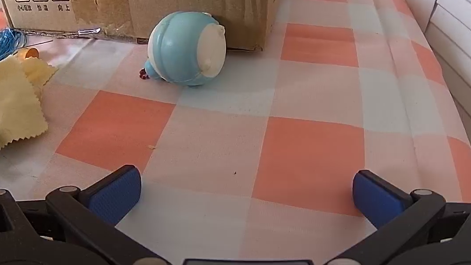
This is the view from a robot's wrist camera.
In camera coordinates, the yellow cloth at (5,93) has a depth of sixteen centimetres.
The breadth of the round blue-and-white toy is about five centimetres.
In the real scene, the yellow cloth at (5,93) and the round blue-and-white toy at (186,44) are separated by twelve centimetres, point to point.
